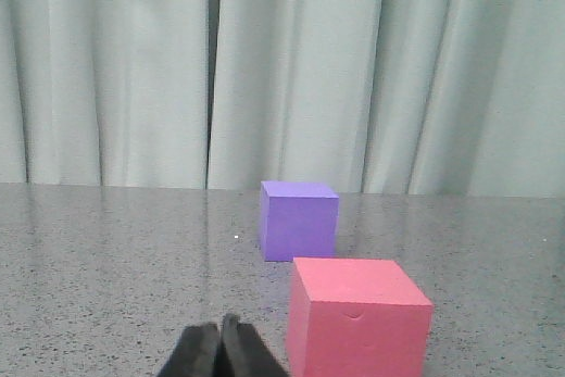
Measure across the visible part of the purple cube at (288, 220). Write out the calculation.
Real size ≈ 6.5 cm
Endpoints: (261, 220), (336, 222)
Size in pixels = √((336 − 261)² + (222 − 220)²) = 75 px
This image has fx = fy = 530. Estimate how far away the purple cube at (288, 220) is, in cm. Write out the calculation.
Depth = focal length × real size / size in pixels = 530 × 6.5 / 75 = 45.9 cm
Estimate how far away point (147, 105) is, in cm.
69.3
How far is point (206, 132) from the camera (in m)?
0.71
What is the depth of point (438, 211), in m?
0.65
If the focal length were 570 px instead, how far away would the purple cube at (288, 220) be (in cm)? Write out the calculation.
Depth = focal length × real size / size in pixels = 570 × 6.5 / 75 = 49.4 cm
